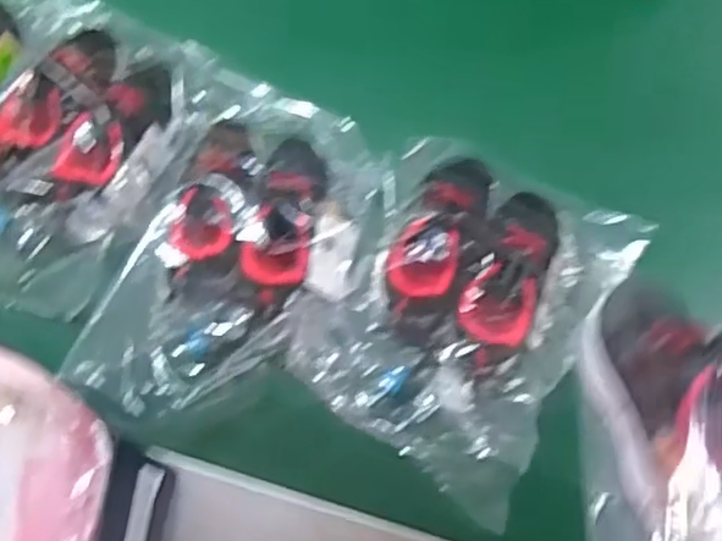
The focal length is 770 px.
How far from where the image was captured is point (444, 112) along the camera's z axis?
1037 millimetres

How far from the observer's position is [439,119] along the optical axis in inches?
41.13

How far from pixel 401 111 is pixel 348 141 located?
0.357 m

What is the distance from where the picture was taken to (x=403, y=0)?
3.177 feet

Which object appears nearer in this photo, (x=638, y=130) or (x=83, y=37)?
(x=83, y=37)

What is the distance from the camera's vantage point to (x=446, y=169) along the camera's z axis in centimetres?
68.7

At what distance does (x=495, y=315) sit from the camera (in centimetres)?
61.8

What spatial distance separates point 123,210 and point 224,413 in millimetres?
201

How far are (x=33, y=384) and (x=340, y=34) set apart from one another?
61.5 cm

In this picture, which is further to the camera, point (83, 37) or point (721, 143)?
point (721, 143)

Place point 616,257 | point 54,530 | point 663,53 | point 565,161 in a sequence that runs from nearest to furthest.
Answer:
point 54,530
point 616,257
point 663,53
point 565,161

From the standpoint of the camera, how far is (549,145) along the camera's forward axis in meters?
1.055

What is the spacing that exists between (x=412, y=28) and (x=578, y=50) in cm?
21.2

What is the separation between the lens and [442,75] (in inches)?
39.97

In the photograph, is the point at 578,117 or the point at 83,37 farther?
the point at 578,117

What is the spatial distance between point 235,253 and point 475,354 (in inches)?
8.60

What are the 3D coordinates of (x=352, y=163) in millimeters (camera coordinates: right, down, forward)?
(-8, -98, 702)

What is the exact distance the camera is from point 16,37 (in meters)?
0.743

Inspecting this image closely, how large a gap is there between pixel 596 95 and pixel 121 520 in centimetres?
78.9

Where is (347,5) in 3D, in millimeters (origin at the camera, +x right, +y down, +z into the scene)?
(-17, -337, 976)

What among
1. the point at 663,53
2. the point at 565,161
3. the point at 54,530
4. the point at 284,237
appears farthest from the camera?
the point at 565,161

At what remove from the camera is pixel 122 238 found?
658mm

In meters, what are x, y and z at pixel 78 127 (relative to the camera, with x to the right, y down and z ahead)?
(-0.243, -0.123, 0.662)
